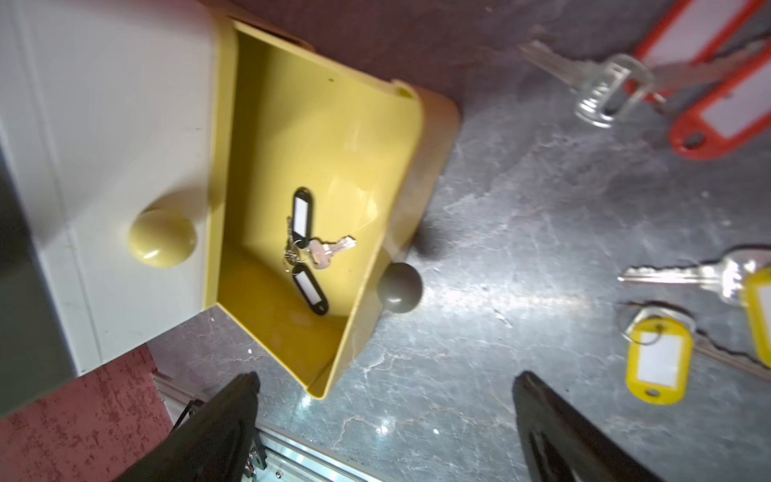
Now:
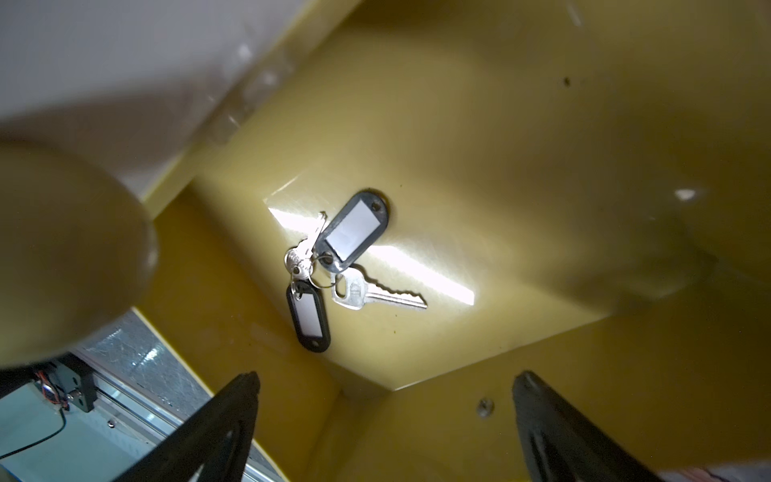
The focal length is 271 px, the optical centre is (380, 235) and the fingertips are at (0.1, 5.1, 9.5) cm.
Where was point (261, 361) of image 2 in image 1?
[303, 339]
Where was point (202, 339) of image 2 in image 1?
[276, 340]
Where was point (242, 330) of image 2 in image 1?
[288, 321]
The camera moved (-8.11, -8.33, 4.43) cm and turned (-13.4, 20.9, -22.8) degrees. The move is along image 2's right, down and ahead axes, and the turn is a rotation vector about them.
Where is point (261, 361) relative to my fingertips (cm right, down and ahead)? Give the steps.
Same point in image 1: (303, 339)
Lens distortion: small
With the camera's turn undone = (303, 339) rotated by (13.4, -20.9, 22.8) degrees = (157, 222)
Disparity in y = 222 - 361 = -139 px
Pixels from centre = 222 - 235 = -13 px
Depth = (focal length · move down - pixels from centre · move ahead) / disparity = (271 · (-8.33) - (-13) · 4.43) / (-139) = (-2257.43 - (-57.59)) / (-139) = -2199.84 / (-139) = 15.8 cm
Right of the camera ≈ -7.0 cm
Down from the camera ≈ 6.9 cm
Offset = (right, down, depth) - fingertips = (-7.0, 6.9, 15.8) - (0.1, 5.1, 9.5) = (-7.1, 1.8, 6.3) cm
Between the fingers? no
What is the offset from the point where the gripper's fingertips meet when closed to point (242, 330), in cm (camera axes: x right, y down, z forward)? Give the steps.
Same point in image 1: (288, 321)
Lens distortion: small
With the camera's turn undone = (288, 321) rotated by (13.4, -20.9, 22.8) degrees = (142, 196)
Disparity in y = 196 - 330 = -134 px
Pixels from centre = 196 - 235 = -39 px
Depth = (focal length · move down - pixels from centre · move ahead) / disparity = (271 · (-8.33) - (-39) · 4.43) / (-134) = (-2257.43 - (-172.77)) / (-134) = -2084.66 / (-134) = 15.6 cm
Right of the camera ≈ -8.0 cm
Down from the camera ≈ 5.1 cm
Offset = (right, down, depth) - fingertips = (-8.0, 5.1, 15.6) - (0.1, 5.1, 9.5) = (-8.1, 0.0, 6.1) cm
Between the fingers? no
